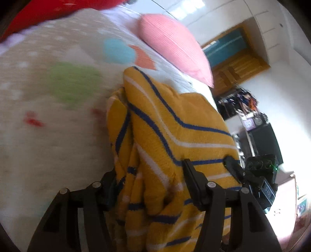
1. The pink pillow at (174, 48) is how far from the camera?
Its depth is about 14.0 in.
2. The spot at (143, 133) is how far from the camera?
Its depth is about 3.6 in.
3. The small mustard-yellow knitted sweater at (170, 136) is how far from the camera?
Its depth is about 4.4 in.
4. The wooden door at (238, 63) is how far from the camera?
Its depth is about 82.5 in.
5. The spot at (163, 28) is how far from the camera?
Its depth is about 11.4 in.
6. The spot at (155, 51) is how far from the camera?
Its depth is about 15.2 in.
